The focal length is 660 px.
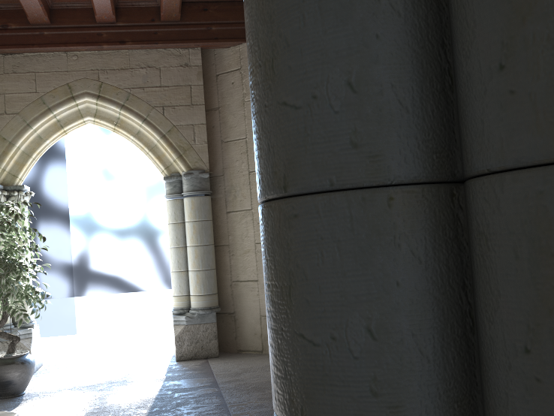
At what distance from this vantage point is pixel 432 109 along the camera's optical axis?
64cm

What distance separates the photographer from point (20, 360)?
493 centimetres

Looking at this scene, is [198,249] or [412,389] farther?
[198,249]

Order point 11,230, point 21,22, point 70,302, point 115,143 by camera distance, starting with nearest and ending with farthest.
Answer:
point 11,230 < point 21,22 < point 115,143 < point 70,302

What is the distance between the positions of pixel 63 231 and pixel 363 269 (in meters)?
7.65

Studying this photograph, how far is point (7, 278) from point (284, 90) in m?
4.58

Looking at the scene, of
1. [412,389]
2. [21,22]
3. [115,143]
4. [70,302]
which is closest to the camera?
[412,389]

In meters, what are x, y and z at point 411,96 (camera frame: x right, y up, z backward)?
(0.13, 0.10, -0.63)

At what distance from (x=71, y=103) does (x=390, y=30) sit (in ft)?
19.3

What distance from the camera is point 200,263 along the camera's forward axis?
618 centimetres

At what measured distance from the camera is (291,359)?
670 mm

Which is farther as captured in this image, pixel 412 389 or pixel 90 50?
pixel 90 50

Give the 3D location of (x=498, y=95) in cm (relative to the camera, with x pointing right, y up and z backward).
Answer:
(18, 9, -56)

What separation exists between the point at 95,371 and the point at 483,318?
5.73m

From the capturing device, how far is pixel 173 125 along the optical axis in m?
6.26

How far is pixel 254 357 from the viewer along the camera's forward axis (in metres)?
6.06

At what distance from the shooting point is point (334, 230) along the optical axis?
0.63 metres

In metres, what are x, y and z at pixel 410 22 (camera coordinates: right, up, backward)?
(0.13, 0.17, -0.63)

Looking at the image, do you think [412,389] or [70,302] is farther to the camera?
[70,302]

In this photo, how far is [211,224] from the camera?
20.6 feet

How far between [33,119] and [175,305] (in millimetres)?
2182

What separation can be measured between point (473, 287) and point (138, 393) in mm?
4541

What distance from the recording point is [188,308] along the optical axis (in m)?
6.29
